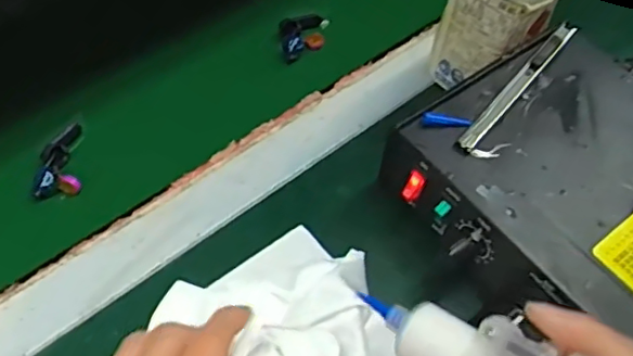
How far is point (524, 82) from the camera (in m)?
0.379
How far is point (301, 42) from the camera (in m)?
0.474
